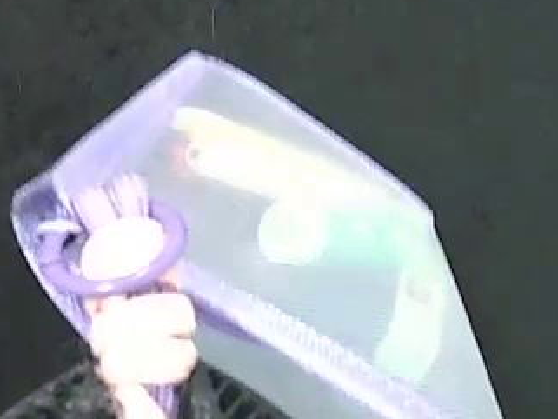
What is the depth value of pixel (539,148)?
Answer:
15.3 inches
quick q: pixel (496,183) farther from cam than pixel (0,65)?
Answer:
yes
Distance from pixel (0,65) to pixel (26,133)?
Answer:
1.2 inches
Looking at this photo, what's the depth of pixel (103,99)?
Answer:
13.1 inches
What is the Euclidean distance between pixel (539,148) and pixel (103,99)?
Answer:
8.0 inches
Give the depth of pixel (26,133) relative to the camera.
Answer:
12.6 inches
